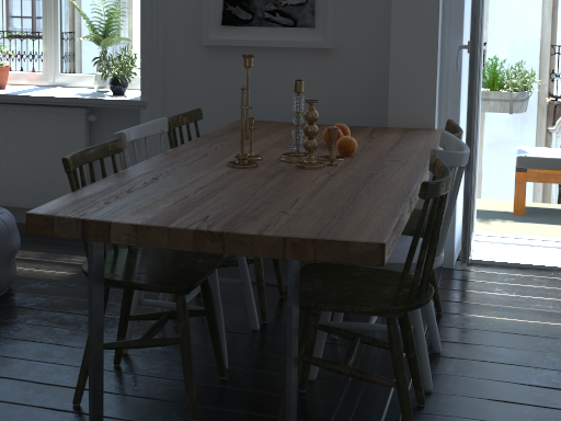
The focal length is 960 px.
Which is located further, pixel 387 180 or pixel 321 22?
pixel 321 22

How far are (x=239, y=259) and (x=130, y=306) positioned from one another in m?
0.57

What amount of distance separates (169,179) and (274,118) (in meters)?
1.80

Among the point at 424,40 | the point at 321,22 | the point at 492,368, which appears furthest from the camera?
the point at 321,22

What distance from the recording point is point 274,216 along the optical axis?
2764mm

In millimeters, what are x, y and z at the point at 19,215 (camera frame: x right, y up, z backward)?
(-1525, -30, -5580)

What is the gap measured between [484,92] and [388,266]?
3179 mm

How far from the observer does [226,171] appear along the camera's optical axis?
3430 millimetres

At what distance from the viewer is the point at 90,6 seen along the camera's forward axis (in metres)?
5.60

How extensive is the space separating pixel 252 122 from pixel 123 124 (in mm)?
1826

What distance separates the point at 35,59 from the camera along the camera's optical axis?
18.9 ft

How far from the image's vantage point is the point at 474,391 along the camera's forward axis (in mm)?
3423

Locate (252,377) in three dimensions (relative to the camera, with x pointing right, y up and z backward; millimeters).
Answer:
(-101, -583, -3473)

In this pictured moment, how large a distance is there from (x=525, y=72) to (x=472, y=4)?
1.88 meters

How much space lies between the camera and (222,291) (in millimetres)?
4434

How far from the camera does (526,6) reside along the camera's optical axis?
12.4 m

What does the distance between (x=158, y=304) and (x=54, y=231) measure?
950mm

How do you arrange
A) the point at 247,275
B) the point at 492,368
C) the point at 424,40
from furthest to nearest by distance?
1. the point at 424,40
2. the point at 247,275
3. the point at 492,368

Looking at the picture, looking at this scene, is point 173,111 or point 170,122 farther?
point 173,111

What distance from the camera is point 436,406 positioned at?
3296mm

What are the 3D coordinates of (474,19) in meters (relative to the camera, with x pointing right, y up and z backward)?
(0.92, 0.90, -4.54)

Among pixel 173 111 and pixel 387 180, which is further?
pixel 173 111

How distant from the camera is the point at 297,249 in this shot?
254 centimetres
